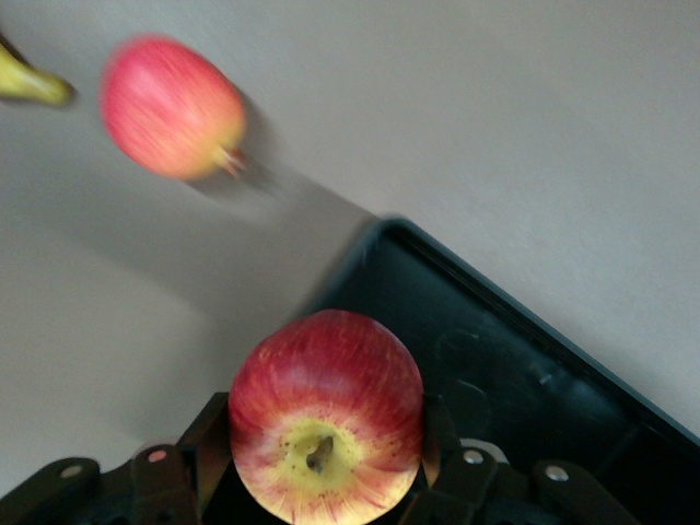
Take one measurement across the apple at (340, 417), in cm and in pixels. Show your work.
Actual size ≈ 6.3 cm
Edges: (230, 417), (421, 417)
Size in pixels = 421 − 230 = 191 px
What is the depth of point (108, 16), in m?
0.274
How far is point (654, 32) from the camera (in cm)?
29.0
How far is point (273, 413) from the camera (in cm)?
12.9
